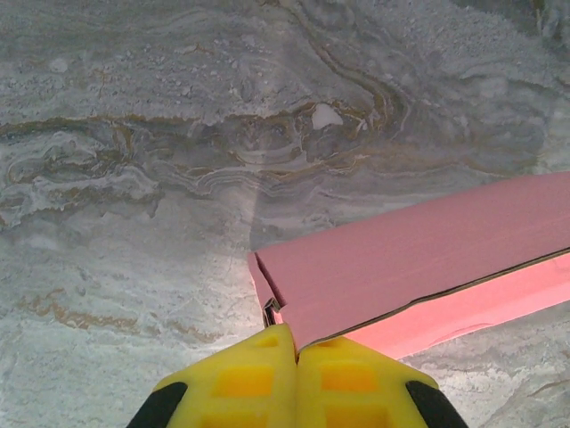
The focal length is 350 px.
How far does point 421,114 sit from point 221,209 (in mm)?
159

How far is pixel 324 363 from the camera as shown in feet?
0.23

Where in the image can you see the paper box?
(427, 259)

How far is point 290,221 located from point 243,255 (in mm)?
39

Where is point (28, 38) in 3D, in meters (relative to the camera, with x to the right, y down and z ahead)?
(-0.170, -0.115, 0.226)

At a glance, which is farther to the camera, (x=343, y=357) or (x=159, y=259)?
(x=159, y=259)

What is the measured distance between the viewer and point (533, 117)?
0.868 ft

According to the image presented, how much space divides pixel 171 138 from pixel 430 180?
18.3 centimetres

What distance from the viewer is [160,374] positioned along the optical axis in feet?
0.72

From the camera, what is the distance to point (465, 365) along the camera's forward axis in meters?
0.24

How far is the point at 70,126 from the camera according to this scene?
0.738ft

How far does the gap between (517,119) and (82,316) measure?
335 mm

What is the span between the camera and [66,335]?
215 mm

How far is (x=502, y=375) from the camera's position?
0.24 m

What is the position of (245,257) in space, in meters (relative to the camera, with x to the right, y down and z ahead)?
(-0.029, 0.028, 0.231)

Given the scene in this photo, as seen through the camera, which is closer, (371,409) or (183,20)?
(371,409)

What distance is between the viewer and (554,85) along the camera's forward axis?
26.9 cm

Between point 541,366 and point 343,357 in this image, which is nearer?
point 343,357
